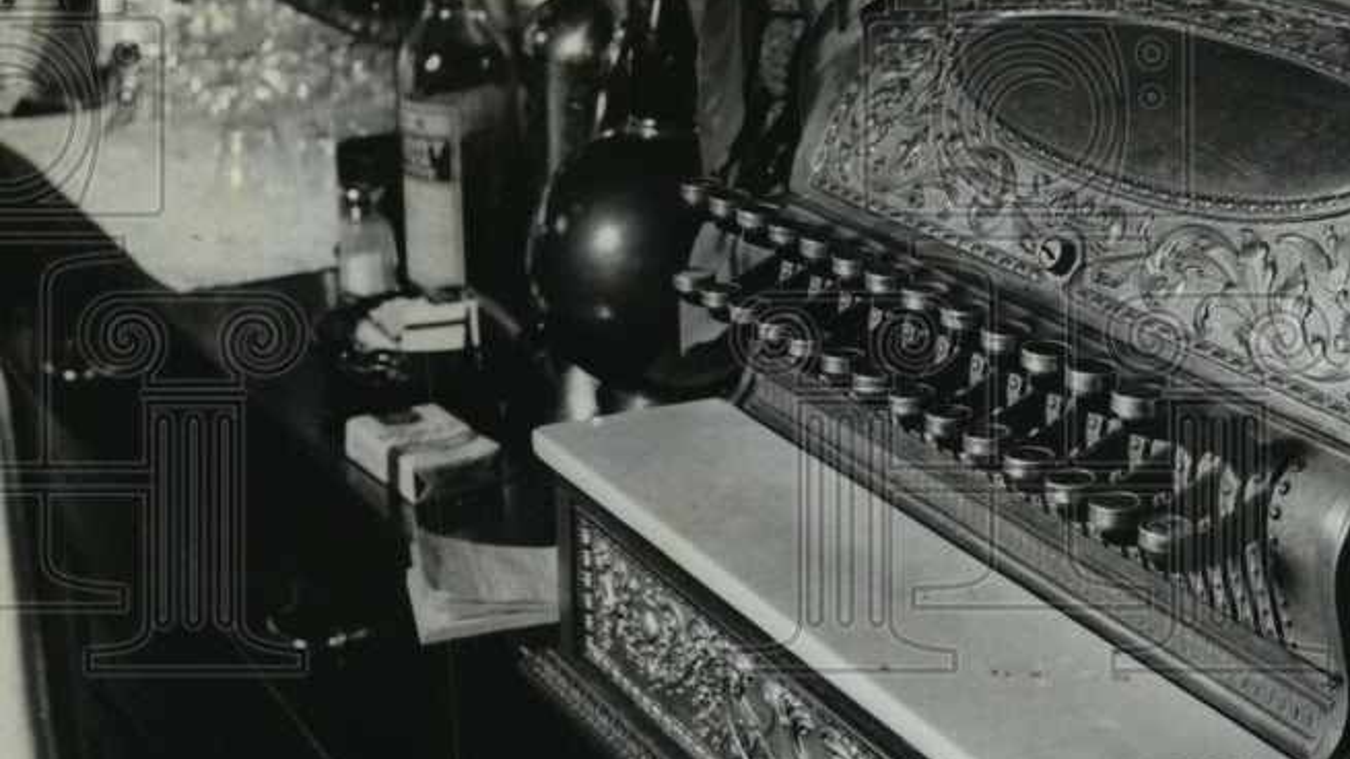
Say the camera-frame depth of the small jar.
About 1.72m.

